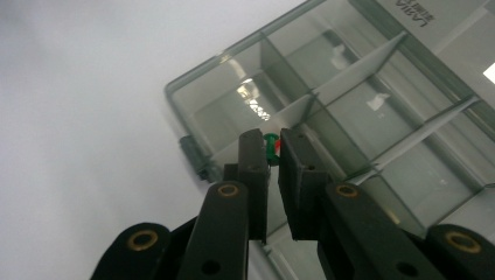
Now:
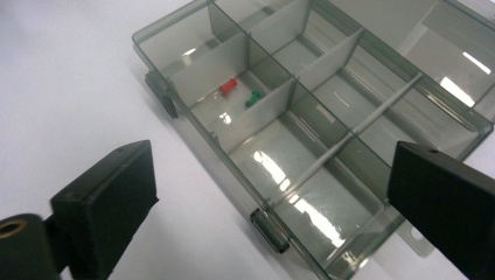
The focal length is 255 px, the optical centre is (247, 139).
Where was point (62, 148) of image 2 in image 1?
[82, 204]
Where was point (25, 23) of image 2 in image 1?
[42, 36]
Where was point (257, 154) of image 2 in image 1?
hidden
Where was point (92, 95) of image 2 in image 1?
[116, 137]
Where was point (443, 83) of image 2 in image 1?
out of view
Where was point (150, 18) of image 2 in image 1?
[184, 36]
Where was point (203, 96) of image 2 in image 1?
hidden
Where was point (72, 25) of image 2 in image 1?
[95, 40]
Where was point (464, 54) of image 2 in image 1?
out of view
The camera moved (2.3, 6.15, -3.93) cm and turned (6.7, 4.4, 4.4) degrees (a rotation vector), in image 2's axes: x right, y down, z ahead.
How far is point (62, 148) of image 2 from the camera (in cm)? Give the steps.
Same point in image 1: (82, 204)
Lens distortion: small
Corrected for the turn = (82, 204) rotated by (-6.7, -4.4, -4.4) degrees = (52, 256)
Disparity in y = 256 - 148 = 108 px
Pixels from centre = 256 - 139 = 117 px
Depth = (focal length * move down - pixels from centre * move ahead) / disparity = (255 * 6.15 - 117 * (-3.93)) / 108 = (1568.25 - (-459.81)) / 108 = 2028.06 / 108 = 18.8 cm
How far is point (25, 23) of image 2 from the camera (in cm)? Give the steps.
Same point in image 1: (42, 36)
Lens distortion: small
Corrected for the turn = (42, 36) rotated by (-6.7, -4.4, -4.4) degrees = (10, 81)
Disparity in y = 81 - 23 = 58 px
Pixels from centre = 81 - 139 = -58 px
Depth = (focal length * move down - pixels from centre * move ahead) / disparity = (255 * 6.15 - (-58) * (-3.93)) / 58 = (1568.25 - 227.94) / 58 = 1340.31 / 58 = 23.1 cm
